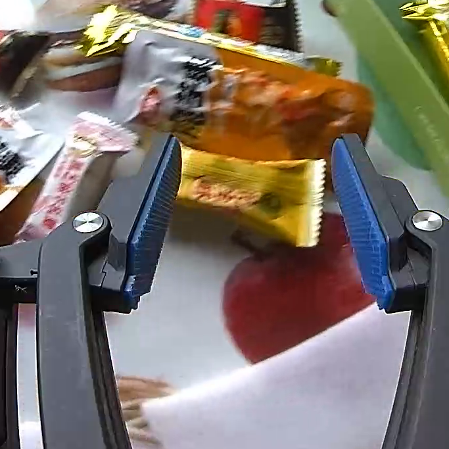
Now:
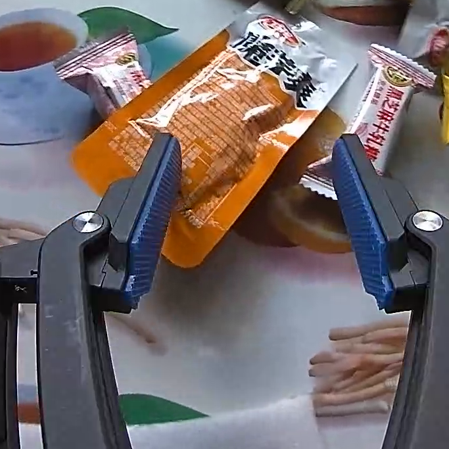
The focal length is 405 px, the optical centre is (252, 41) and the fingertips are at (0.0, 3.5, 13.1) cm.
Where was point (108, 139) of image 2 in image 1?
out of view
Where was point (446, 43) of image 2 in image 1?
[157, 101]
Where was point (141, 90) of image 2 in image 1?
out of view
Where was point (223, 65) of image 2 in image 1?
out of view
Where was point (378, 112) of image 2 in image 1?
[59, 185]
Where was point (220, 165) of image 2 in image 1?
out of view
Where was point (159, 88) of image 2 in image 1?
out of view
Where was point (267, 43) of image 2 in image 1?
out of view
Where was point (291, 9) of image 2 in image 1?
[15, 92]
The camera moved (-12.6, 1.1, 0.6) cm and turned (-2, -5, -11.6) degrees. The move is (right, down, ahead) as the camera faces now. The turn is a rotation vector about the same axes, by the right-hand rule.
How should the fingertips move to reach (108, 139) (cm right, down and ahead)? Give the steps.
In image 1: out of view, so can't triangulate
Depth by eye ≈ 12.2 cm
Right of the camera ≈ -4.6 cm
Down from the camera ≈ 3.1 cm
From the fingertips = (right, down, depth) - fingertips = (-4.6, 3.1, 12.2) - (0.0, 3.5, 13.1) = (-4.6, -0.4, -0.9) cm
Would closing now pinch that exact spot? maybe
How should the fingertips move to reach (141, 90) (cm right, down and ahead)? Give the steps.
In image 1: out of view, so can't triangulate
Depth by eye ≈ 14.0 cm
Right of the camera ≈ -4.0 cm
Down from the camera ≈ 1.7 cm
From the fingertips = (right, down, depth) - fingertips = (-4.0, 1.7, 14.0) - (0.0, 3.5, 13.1) = (-4.0, -1.8, 0.9) cm
Would closing now pinch that exact spot? maybe
